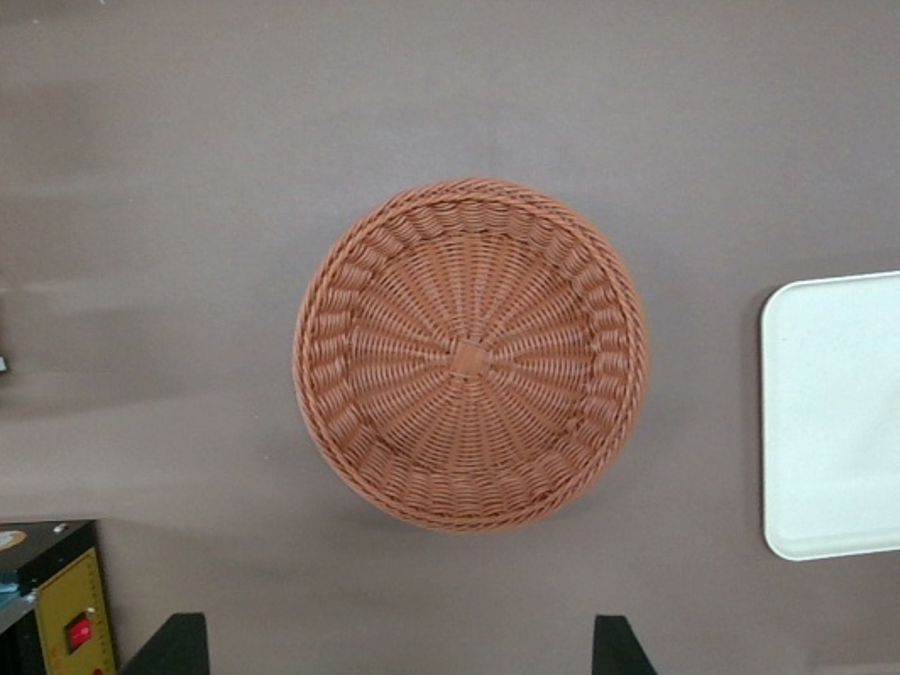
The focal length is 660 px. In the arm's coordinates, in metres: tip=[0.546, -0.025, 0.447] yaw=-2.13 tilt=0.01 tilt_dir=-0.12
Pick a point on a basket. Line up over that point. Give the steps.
Basket: at (471, 356)
Where the gripper would land: (439, 395)
Error right in the image ≈ 0.028 m
Error up in the image ≈ 0.036 m
Image right, in the arm's axes = (cos(yaw), sin(yaw)) = (cos(-2.13), sin(-2.13)) = (-0.531, -0.848)
Image up, in the arm's axes = (-sin(yaw), cos(yaw)) = (0.848, -0.531)
Move = error right × image right + error up × image up = 0.028 × (-0.531, -0.848) + 0.036 × (0.848, -0.531) = (0.016, -0.043) m
New position = tip + move = (0.546, -0.025) + (0.016, -0.043) = (0.562, -0.068) m
Length of the move = √(0.016² + (-0.043)²) = 0.046 m
Lined up already (within 0.02 m)? 0.046 ≥ 0.02, so no
